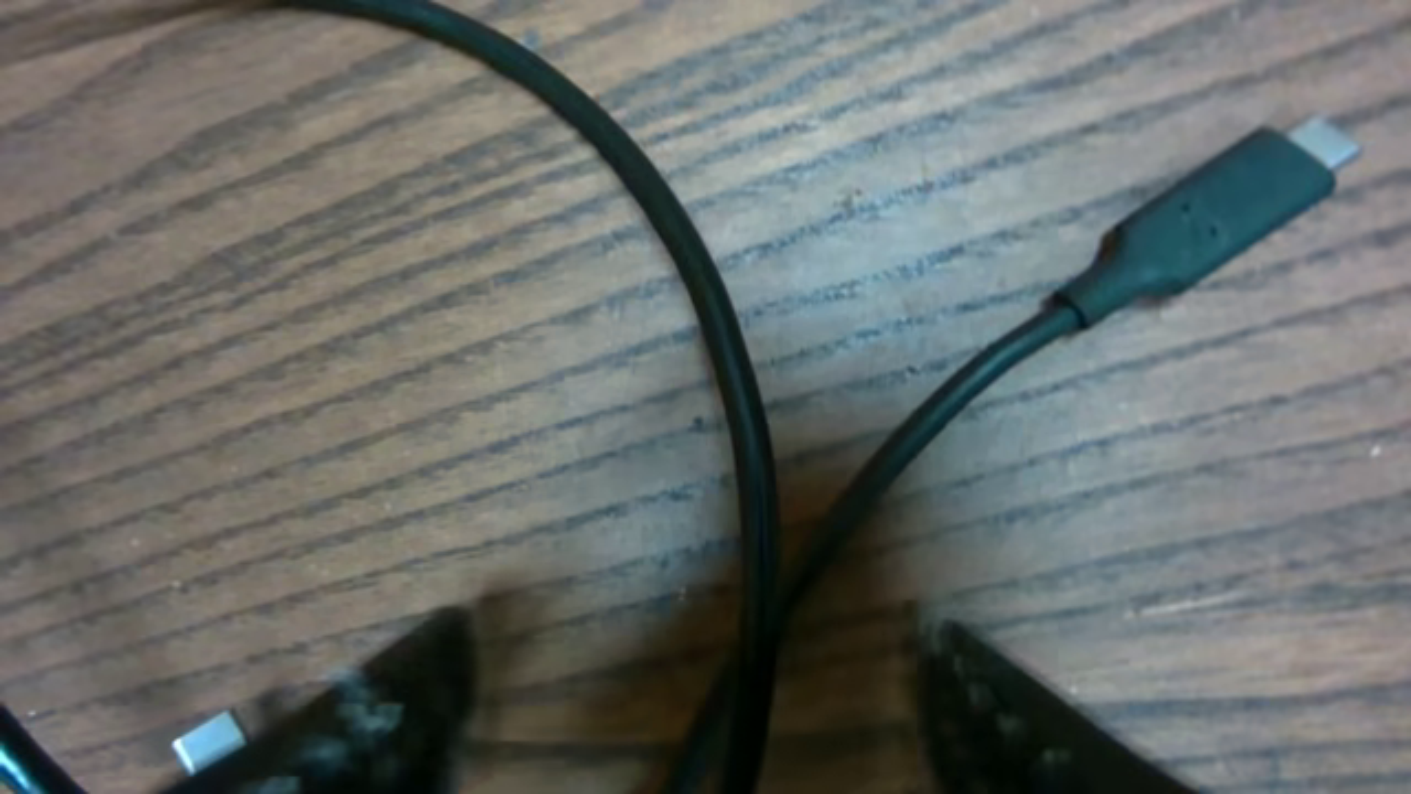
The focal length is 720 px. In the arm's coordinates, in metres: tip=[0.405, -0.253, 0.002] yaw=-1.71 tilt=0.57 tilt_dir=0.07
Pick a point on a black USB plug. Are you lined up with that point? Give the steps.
Black USB plug: pixel (1266, 179)
Where the gripper would land: (707, 640)
Gap right in the picture ≈ 0.074 m
Gap up in the picture ≈ 0.063 m
Picture right, in the arm's axes = (cos(yaw), sin(yaw)) = (cos(-1.71), sin(-1.71)) = (-0.139, -0.990)
Picture up, in the arm's axes = (-sin(yaw), cos(yaw)) = (0.990, -0.139)
Move = gap right · picture right + gap up · picture up = 0.074 · (-0.139, -0.990) + 0.063 · (0.990, -0.139) = (0.052, -0.082) m
New position = tip + move = (0.405, -0.253) + (0.052, -0.082) = (0.457, -0.335) m
Distance to move = √(0.052² + (-0.082)²) = 0.097 m
Lined up (within 0.02 m)? 0.097 ≥ 0.02, so no
